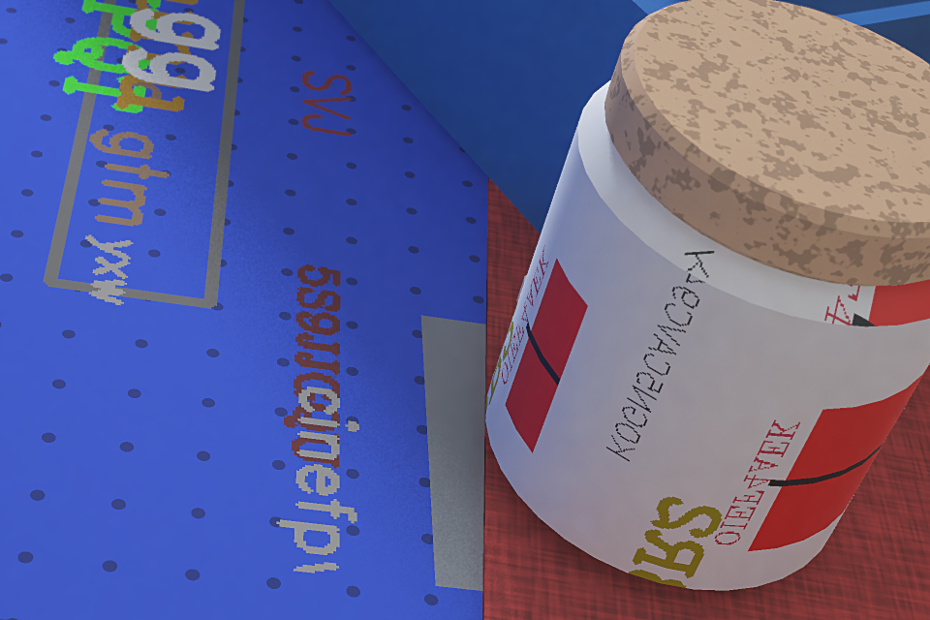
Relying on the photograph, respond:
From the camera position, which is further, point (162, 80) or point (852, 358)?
point (162, 80)

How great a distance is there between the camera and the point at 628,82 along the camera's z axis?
0.30m

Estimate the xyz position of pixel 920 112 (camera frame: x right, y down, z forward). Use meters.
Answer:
(0.089, -0.038, 0.312)

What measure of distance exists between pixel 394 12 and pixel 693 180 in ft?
0.65

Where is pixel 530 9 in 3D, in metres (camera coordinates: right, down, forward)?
(0.017, -0.077, 0.410)

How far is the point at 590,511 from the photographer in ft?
1.08

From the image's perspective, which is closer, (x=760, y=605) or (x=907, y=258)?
(x=907, y=258)

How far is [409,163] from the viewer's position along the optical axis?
440 mm

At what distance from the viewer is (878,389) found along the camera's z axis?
0.30m

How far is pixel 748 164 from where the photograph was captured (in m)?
0.28

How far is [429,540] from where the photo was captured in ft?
1.11

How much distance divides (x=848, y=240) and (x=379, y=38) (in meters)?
0.23

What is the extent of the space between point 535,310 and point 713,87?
6.0 centimetres

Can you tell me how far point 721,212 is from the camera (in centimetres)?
28.3

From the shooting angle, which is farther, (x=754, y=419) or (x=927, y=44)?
(x=927, y=44)

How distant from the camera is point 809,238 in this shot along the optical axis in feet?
0.92

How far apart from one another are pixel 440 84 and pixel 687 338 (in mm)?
177
